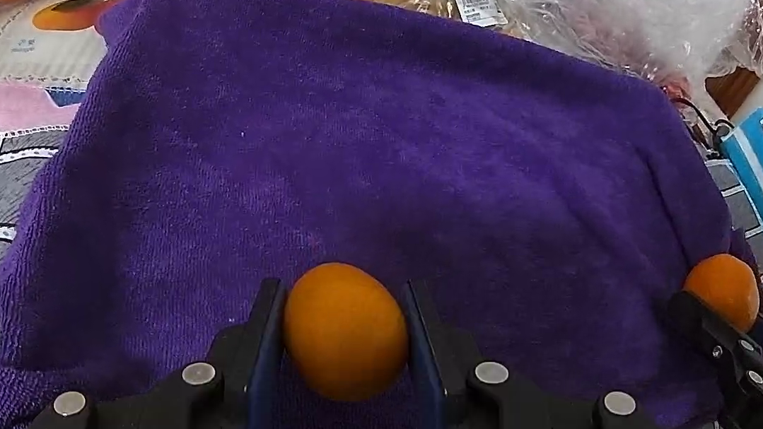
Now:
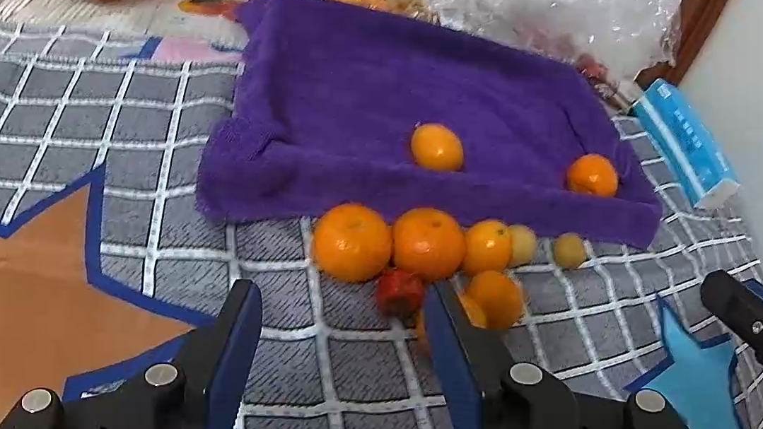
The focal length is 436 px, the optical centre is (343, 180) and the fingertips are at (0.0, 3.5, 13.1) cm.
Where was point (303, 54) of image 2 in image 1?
[190, 97]
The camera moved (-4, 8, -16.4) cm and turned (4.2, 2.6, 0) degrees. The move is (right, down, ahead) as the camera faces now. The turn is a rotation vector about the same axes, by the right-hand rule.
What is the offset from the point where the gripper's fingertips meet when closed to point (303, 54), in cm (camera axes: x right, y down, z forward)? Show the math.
Match in image 1: (190, 97)
Lens distortion: small
Corrected for the turn = (190, 97) rotated by (-4.2, -2.6, 0) degrees = (169, 129)
Disparity in x = 169 − 303 = -134 px
Pixels from centre = 169 − 343 = -174 px
Depth = (focal length × move right − pixels from centre × move ahead) ÷ disparity = (436 × (-4) − (-174) × (-16.4)) ÷ (-134) = (-1744 − 2853.6) ÷ (-134) = -4597.6 ÷ (-134) = 34.3 cm
Right of the camera ≈ -3.2 cm
Down from the camera ≈ -10.2 cm
Offset = (right, down, depth) − fingertips = (-3.2, -10.2, 34.3) − (0.0, 3.5, 13.1) = (-3.2, -13.7, 21.2) cm
Between the fingers? no
